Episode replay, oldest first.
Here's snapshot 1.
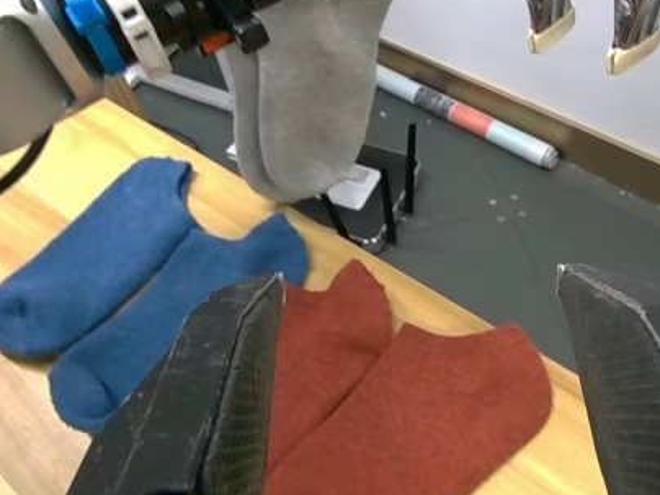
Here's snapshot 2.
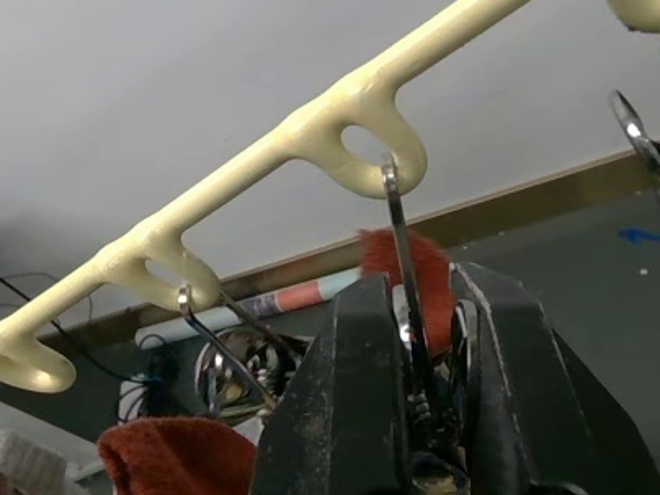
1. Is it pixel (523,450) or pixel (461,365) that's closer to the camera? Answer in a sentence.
Looking at pixel (523,450) and pixel (461,365), what sits nearer the lens is pixel (523,450).
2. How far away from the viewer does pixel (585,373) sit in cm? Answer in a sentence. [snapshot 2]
From where the picture was taken, pixel (585,373) is about 7.1 cm away.
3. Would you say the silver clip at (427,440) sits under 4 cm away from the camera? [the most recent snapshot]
nope
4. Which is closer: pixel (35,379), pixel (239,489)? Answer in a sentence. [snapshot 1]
Depth-wise, of pixel (35,379) and pixel (239,489), the nearer is pixel (239,489).
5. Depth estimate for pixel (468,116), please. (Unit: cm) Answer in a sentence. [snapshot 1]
Pixel (468,116) has a depth from the camera of 142.3 cm.
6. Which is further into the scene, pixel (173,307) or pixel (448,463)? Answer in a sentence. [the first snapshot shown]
Of the two, pixel (173,307) and pixel (448,463), the farther is pixel (173,307).
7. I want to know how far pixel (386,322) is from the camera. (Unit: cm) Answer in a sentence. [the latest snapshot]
The camera is separated from pixel (386,322) by 7.9 cm.
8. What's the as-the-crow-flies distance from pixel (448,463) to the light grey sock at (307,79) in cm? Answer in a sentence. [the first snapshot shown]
From pixel (448,463) to the light grey sock at (307,79) it is 22.2 cm.
